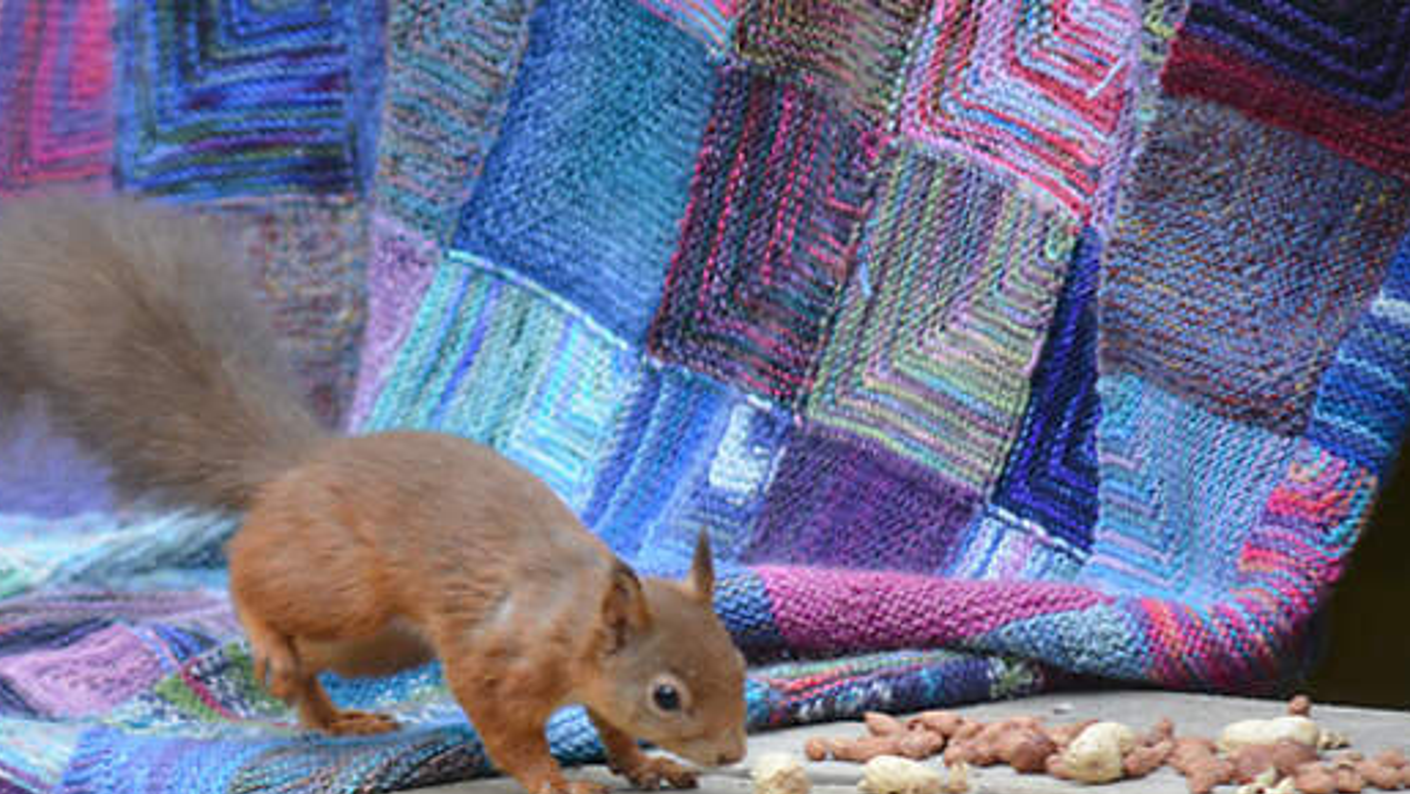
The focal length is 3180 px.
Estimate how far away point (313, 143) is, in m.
1.627
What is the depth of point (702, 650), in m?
1.095
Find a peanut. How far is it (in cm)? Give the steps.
Position in the image: (1269, 732)
Opposite edges: (1216, 737), (1321, 729)
Span in the image = sqrt((1321 - 1216)^2 + (737 - 729)^2) = 105 px
Physical span: about 3.7 cm
Depth = focal length * physical span / span in the image = 3180 * 3.7 / 105 = 112.1 cm
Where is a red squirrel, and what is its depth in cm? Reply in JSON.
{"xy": [332, 502], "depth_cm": 117.5}
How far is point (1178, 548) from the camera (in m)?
1.328
